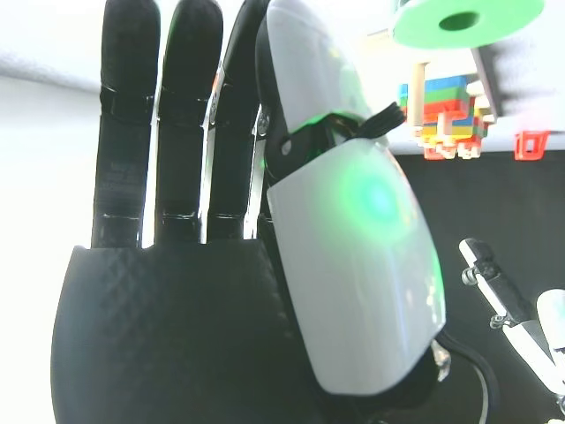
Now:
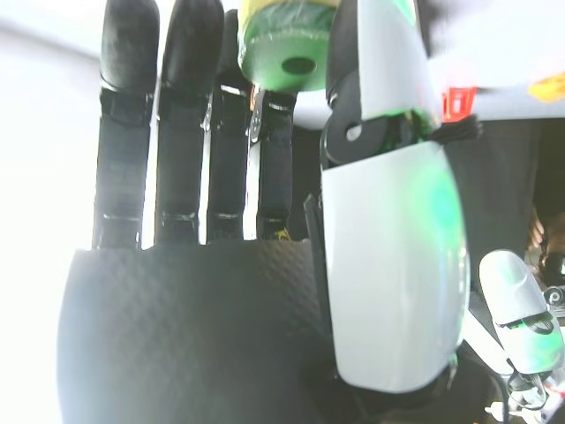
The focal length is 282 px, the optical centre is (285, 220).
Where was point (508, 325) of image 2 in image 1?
[562, 350]
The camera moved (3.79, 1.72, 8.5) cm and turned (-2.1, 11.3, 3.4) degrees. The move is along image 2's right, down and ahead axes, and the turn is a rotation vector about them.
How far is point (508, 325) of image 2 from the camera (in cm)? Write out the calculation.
Match in image 1: (562, 350)
Lens distortion: too large to triangulate
Depth: about 20.1 cm
